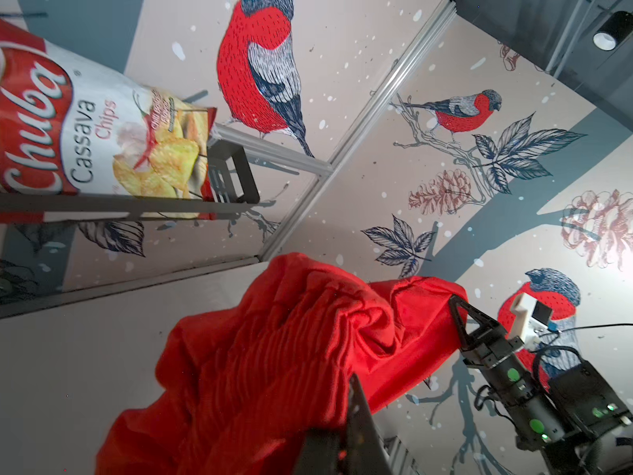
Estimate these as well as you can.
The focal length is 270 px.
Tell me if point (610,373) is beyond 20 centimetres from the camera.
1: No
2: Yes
2
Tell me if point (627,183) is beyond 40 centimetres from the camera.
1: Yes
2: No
1
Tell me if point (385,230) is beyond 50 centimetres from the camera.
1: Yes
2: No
1
